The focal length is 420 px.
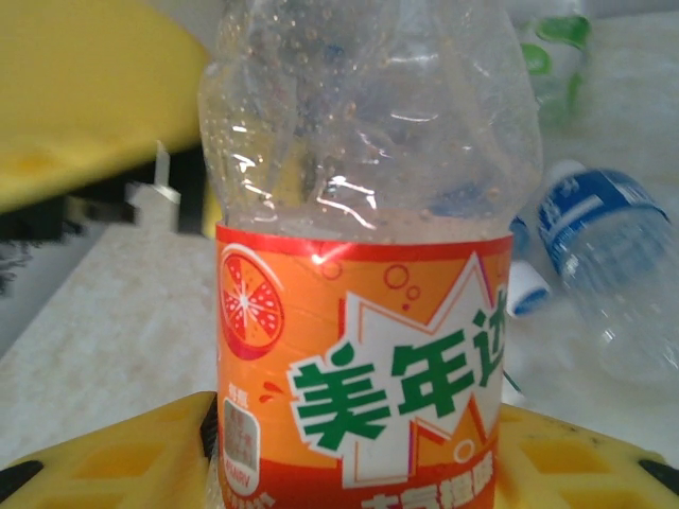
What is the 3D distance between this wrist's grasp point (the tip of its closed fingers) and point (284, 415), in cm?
3.9

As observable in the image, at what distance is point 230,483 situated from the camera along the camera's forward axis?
66 millimetres

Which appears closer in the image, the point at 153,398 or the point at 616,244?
the point at 616,244

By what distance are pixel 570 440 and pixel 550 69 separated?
13.05 inches

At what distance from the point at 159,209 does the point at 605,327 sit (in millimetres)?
560

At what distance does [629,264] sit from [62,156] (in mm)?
242

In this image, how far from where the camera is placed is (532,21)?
361mm

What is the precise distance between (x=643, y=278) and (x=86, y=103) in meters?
0.237

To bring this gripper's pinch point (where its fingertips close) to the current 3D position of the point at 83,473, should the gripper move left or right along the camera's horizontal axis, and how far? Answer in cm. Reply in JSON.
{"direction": "left", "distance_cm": 4.1}

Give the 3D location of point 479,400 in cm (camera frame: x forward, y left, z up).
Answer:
(6.2, -2.1, -2.1)

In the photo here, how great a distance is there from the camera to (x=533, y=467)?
0.205 feet

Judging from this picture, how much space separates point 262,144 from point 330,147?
11 mm

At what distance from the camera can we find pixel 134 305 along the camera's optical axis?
0.497 meters

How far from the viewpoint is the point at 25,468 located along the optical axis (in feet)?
0.204

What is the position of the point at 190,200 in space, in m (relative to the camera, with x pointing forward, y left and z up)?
(0.179, 0.064, 0.025)

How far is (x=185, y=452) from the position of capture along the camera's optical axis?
0.233 feet

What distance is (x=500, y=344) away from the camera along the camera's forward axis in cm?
6.7

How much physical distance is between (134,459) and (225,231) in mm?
41

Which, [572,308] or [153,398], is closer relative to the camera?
[572,308]

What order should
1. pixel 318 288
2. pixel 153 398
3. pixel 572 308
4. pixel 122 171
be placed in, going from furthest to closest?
pixel 153 398 > pixel 572 308 > pixel 122 171 > pixel 318 288

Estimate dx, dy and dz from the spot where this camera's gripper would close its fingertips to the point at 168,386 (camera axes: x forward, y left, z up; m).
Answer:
(0.307, 0.166, -0.088)

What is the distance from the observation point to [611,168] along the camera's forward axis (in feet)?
1.033

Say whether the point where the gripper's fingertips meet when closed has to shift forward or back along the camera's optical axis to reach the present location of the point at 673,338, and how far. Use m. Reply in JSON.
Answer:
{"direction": "forward", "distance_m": 0.107}

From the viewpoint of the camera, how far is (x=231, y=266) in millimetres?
61

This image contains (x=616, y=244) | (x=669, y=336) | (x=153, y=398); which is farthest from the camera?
(x=153, y=398)

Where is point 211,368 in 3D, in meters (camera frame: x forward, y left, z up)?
(0.387, 0.119, -0.102)

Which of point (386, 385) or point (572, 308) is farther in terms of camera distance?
point (572, 308)
